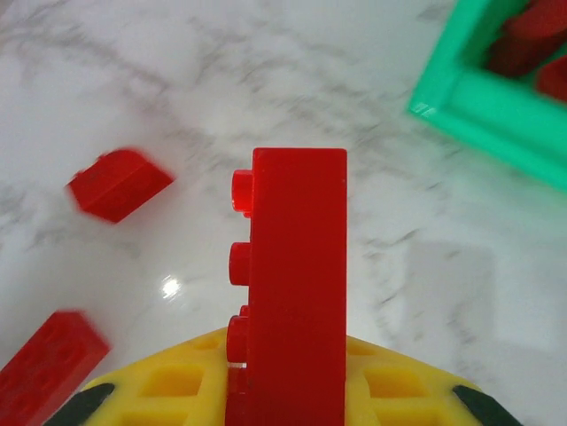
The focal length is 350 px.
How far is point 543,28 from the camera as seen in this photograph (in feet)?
0.532

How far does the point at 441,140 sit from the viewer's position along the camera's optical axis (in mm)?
192

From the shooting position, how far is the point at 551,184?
0.512ft

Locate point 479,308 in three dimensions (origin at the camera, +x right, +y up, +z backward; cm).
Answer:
(9.6, -4.5, -16.9)

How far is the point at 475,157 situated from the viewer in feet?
0.614

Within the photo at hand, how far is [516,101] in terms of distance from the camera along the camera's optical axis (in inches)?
5.71

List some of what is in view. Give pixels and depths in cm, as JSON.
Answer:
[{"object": "red lego", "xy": [297, 284], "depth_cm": 6.7}]

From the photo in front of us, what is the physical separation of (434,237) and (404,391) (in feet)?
0.410

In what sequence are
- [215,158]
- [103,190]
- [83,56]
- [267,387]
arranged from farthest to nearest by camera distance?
[83,56]
[215,158]
[103,190]
[267,387]

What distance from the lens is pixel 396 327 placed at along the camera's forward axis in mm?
173

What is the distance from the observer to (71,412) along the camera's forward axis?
55 millimetres

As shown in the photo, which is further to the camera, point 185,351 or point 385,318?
point 385,318

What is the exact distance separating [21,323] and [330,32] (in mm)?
261

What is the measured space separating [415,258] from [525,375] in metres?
0.071

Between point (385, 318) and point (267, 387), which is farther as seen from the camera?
point (385, 318)

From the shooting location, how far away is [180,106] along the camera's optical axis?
22.7 centimetres

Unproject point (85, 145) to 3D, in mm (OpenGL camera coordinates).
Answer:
(-132, 47, -231)

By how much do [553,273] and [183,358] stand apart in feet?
0.587
